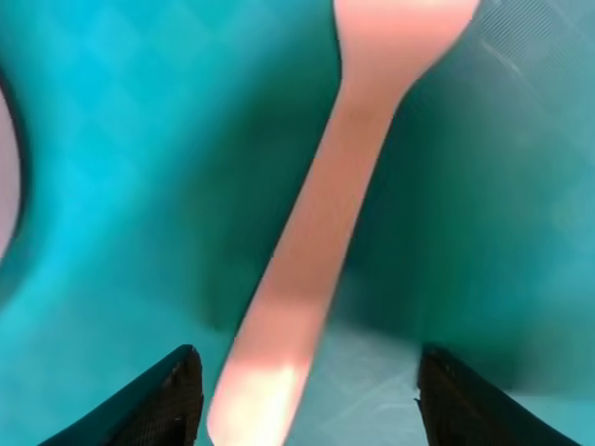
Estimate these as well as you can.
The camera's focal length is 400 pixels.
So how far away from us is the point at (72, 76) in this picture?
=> 10.2 cm
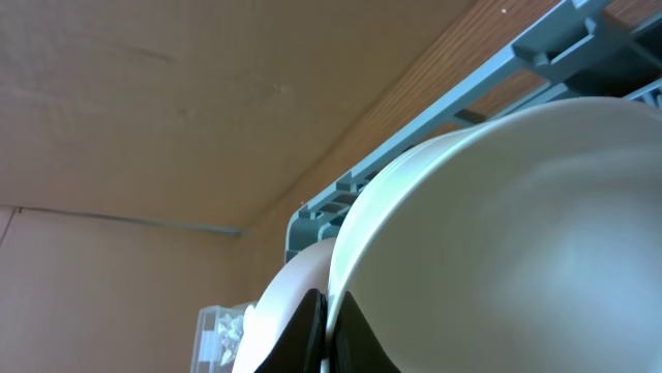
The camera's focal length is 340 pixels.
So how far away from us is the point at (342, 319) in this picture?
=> 7.3 cm
